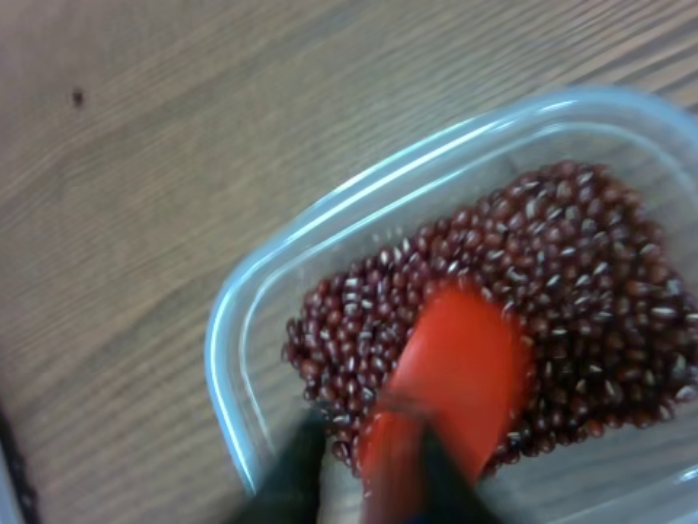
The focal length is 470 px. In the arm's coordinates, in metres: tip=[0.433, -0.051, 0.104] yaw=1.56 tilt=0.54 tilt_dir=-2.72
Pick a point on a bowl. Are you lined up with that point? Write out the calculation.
Bowl: at (690, 470)
Where the gripper would land: (441, 355)
Gap right in the image ≈ 0.093 m
Gap up in the image ≈ -0.039 m
Image right, in the arm's axes = (cos(yaw), sin(yaw)) = (cos(1.56), sin(1.56)) = (0.011, 1.000)
Image up, in the arm's axes = (-sin(yaw), cos(yaw)) = (-1.000, 0.011)
Move = gap right × image right + gap up × image up = 0.093 × (0.011, 1.000) + (-0.039) × (-1.000, 0.011) = (0.040, 0.093) m
Goal = tip + move = (0.433, -0.051) + (0.040, 0.093) = (0.473, 0.042) m
Length of the move = √(0.040² + 0.093²) = 0.101 m
Lined up (within 0.02 m)? 0.101 ≥ 0.02, so no
